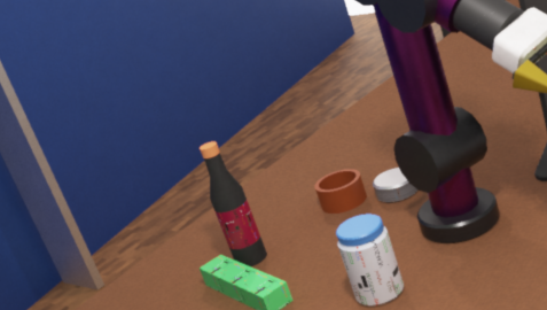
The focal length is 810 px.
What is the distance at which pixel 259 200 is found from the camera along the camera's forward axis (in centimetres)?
172.2

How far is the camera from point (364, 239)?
116.3cm

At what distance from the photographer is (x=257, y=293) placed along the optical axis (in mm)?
1284

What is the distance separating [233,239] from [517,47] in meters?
0.651

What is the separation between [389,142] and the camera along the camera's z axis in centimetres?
178.1

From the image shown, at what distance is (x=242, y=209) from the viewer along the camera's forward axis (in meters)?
1.426

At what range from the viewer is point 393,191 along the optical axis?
4.880ft

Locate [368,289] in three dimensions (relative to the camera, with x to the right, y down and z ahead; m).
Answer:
(0.140, 0.199, 1.192)

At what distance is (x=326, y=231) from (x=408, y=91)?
36.2cm

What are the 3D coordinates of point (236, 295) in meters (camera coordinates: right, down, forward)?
(-0.060, 0.232, 1.352)

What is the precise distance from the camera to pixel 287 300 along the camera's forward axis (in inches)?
50.97

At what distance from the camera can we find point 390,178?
152.1 centimetres

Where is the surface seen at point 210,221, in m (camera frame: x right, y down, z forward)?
(-0.131, 0.138, 1.707)

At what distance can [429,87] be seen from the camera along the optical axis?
122.8 centimetres
